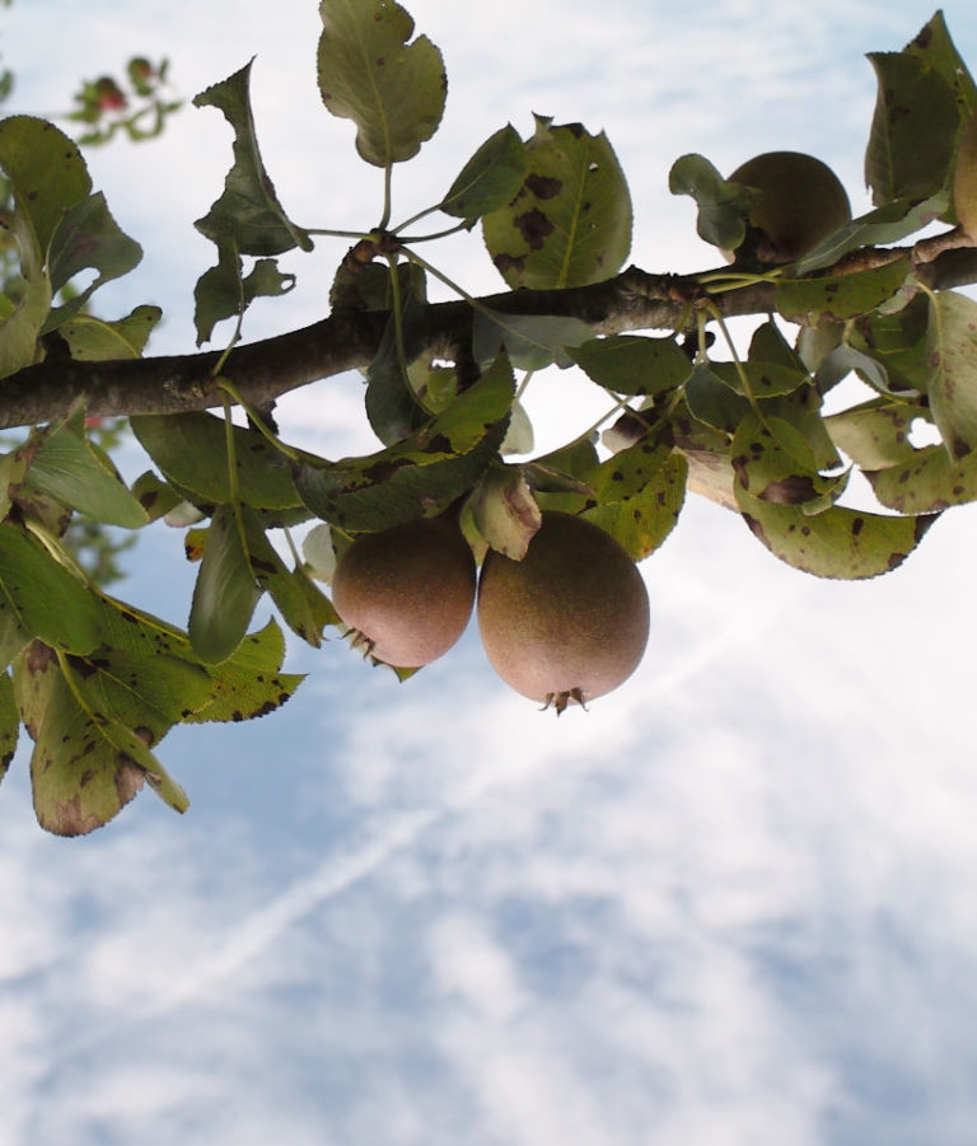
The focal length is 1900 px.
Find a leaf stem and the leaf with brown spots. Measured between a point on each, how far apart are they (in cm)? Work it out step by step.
Leaf stem: at (387, 196), depth ≈ 63.4 cm
Leaf with brown spots: at (831, 538), depth ≈ 64.1 cm
Offset across the image ≈ 18.8 cm
Depth offset = 64.1 − 63.4 = 0.7 cm
Distance = √(offset across the image² + depth offset²) = √(18.8² + 0.7²) = 18.8 cm
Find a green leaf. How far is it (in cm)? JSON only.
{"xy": [415, 462], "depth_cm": 56.7}
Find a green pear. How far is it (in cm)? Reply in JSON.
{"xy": [790, 205], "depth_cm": 69.1}
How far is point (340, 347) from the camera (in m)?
0.623
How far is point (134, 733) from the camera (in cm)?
64.6
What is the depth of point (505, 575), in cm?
61.8
